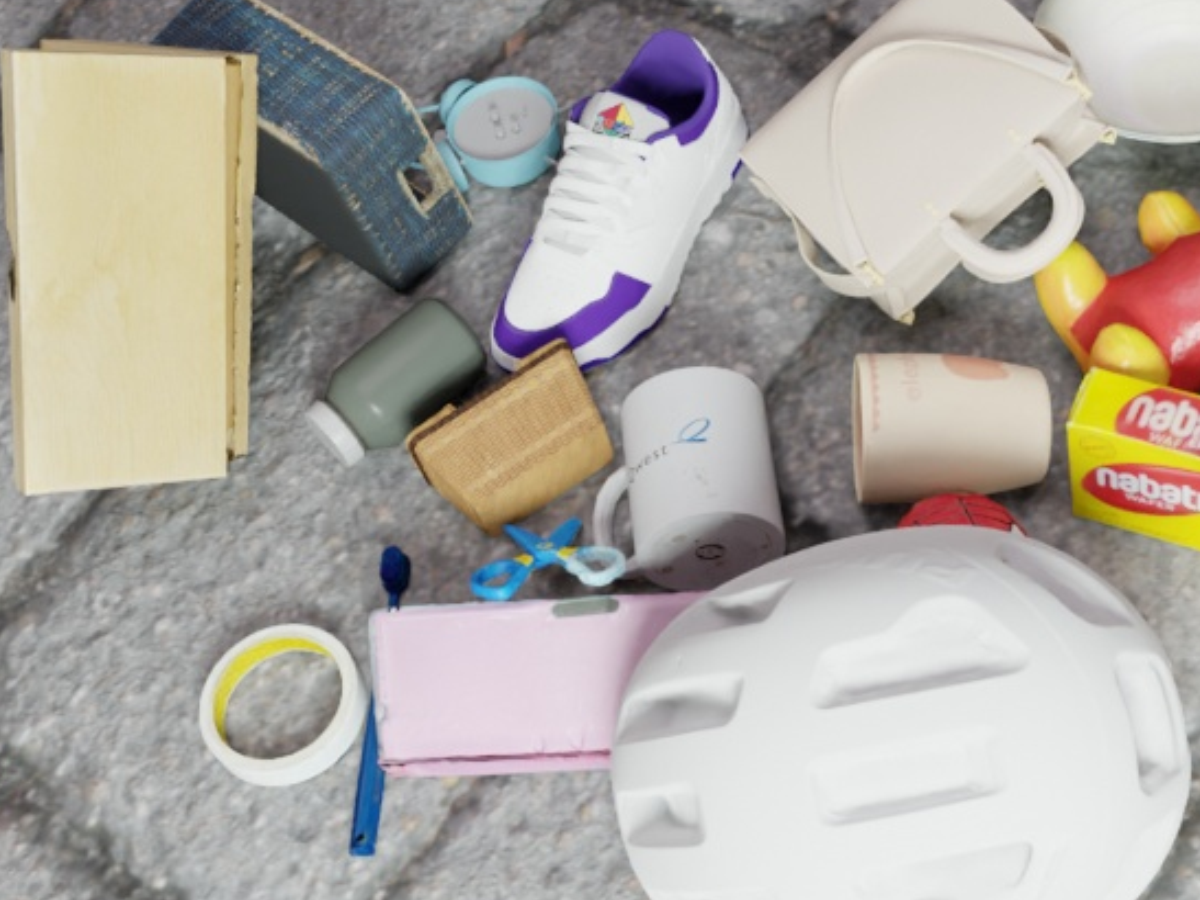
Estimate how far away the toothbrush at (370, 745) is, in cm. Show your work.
Edge pixels: (398, 545), (362, 857)
Real span across the view ≈ 17.7 cm
Apparent span = √((398 − 362)² + (857 − 545)²) = 314 px
Focal length ≈ 2010 px
Distance from the camera = focal length × real span ÷ apparent span = 2010 × 17.7 ÷ 314 = 113.3 cm
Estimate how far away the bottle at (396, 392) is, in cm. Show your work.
Edge pixels: (324, 438), (468, 326)
Real span across the view ≈ 11.1 cm
Apparent span = √((468 − 324)² + (438 − 326)²) = 182 px
Distance from the camera = focal length × real span ÷ apparent span = 2010 × 11.1 ÷ 182 = 122.6 cm
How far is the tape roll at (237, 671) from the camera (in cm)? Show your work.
Edge pixels: (197, 707), (367, 707)
Real span across the view ≈ 9.7 cm
Apparent span = 367 − 197 = 170 px
Distance from the camera = focal length × real span ÷ apparent span = 2010 × 9.7 ÷ 170 = 114.7 cm
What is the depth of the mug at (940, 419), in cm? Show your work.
Edge pixels: (852, 428), (1051, 428)
Real span across the view ≈ 11.2 cm
Apparent span = 1051 − 852 = 199 px
Distance from the camera = focal length × real span ÷ apparent span = 2010 × 11.2 ÷ 199 = 113.1 cm
